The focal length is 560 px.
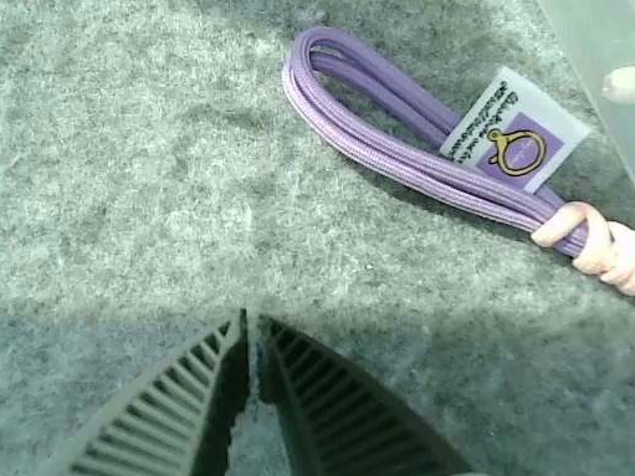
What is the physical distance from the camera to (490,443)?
0.15 metres

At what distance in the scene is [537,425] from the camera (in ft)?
0.50

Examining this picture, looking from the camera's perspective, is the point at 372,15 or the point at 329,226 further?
the point at 372,15

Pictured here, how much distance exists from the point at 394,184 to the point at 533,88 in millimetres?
45

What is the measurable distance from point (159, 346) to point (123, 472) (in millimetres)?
72

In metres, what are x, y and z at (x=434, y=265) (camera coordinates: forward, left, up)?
(0.161, -0.033, -0.008)

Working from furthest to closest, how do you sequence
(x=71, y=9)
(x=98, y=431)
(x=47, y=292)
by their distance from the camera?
(x=71, y=9), (x=47, y=292), (x=98, y=431)

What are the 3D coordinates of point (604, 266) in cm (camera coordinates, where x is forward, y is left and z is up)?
(15.6, -7.8, -0.8)

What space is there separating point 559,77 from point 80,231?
153mm

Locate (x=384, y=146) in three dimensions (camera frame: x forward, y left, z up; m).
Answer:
(0.154, -0.018, 0.025)

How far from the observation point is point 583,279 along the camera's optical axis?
16.3 centimetres

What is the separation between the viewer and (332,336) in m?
0.15

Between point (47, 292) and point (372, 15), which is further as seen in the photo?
point (372, 15)

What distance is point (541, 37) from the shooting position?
7.24 inches

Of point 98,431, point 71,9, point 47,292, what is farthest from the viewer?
point 71,9

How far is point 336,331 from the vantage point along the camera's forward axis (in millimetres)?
155

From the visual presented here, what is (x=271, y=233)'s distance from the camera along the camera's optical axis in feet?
0.53

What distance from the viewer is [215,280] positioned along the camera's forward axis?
0.16m

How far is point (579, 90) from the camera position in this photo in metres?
0.18

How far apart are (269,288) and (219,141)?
0.157ft

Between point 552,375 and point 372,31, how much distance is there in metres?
0.12

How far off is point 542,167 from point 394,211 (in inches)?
1.64
